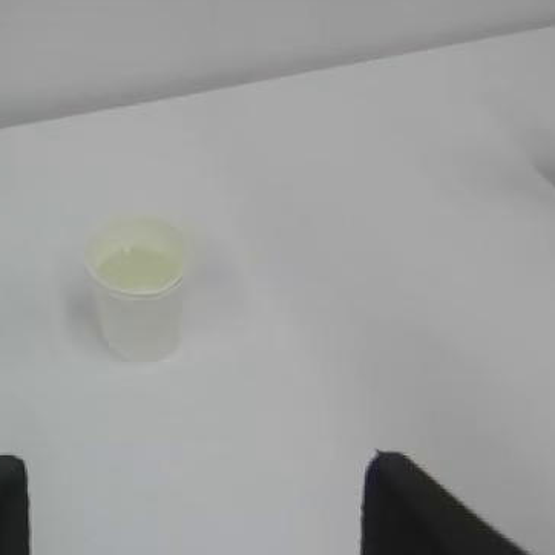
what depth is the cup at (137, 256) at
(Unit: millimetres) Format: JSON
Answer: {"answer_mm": 506}
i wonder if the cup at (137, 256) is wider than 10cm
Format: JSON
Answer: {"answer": false}
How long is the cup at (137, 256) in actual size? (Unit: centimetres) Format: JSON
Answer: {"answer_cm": 9.6}
